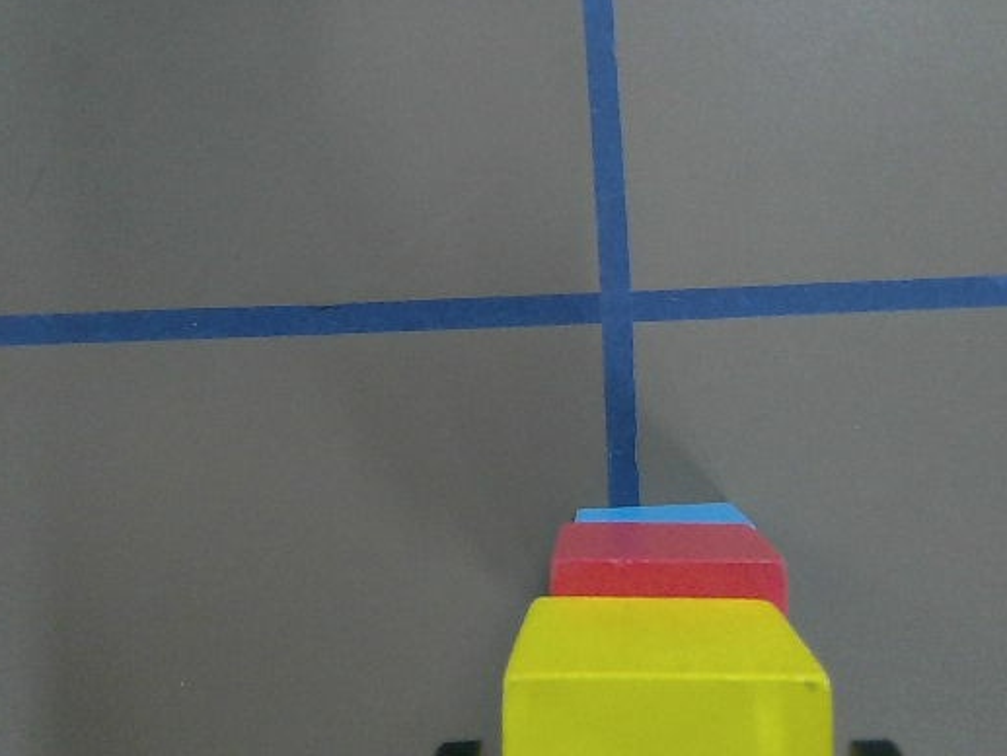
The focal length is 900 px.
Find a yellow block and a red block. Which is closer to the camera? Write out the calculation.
Yellow block: at (612, 677), depth ≈ 15.6 cm
Red block: at (612, 560), depth ≈ 21.0 cm
Depths: 15.6 < 21.0
Closer: yellow block
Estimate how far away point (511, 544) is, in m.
0.29
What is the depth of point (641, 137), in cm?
29.9
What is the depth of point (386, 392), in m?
0.29
